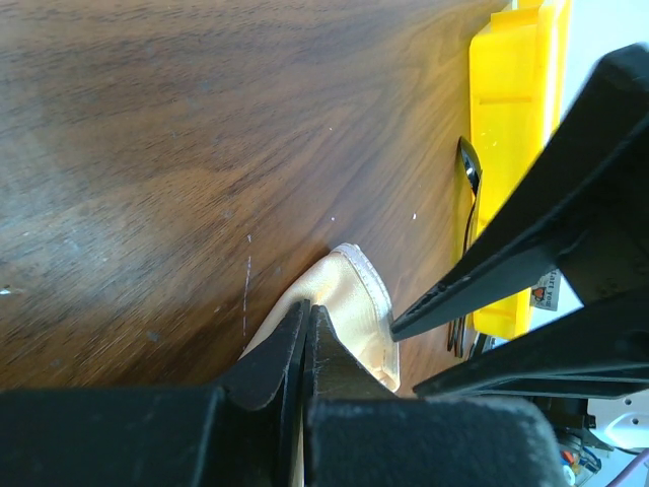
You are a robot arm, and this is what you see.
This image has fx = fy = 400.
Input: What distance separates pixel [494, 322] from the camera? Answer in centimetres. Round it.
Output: Around 48 cm.
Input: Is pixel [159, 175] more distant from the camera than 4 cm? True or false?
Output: true
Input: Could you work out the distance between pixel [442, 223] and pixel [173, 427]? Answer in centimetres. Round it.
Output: Roughly 31 cm.
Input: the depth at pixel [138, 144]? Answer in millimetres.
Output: It's 93 mm away.
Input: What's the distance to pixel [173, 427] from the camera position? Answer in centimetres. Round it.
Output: Its depth is about 3 cm.
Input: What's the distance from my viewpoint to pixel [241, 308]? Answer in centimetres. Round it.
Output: About 13 cm from the camera.
